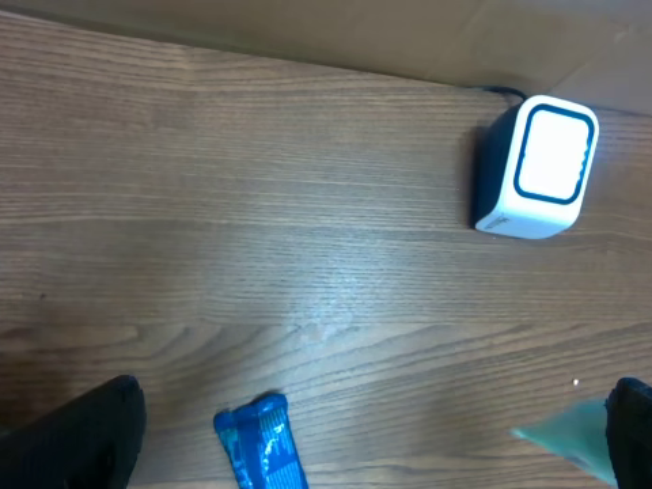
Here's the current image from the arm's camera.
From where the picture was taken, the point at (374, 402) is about 0.401 m away.
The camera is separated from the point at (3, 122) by 0.385 m.
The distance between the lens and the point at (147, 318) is 0.380 m.
